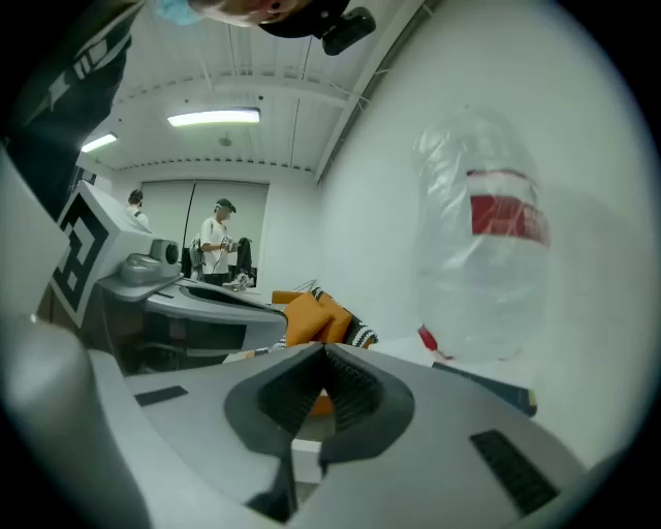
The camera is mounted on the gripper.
Q: Is pixel (298, 246) less than 6 m from the camera? (Y/N)
A: Y
Q: Is pixel (436, 210) less than 1 m from the camera? (Y/N)
A: Y
Q: Is pixel (312, 123) less than 3.4 m from the camera? (Y/N)
A: Y
Q: Is pixel (262, 150) less than 1 m from the camera? (Y/N)
A: N
Q: Is pixel (342, 150) less than 1 m from the camera? (Y/N)
A: N
Q: Is pixel (345, 139) less than 4 m from the camera? (Y/N)
A: Y
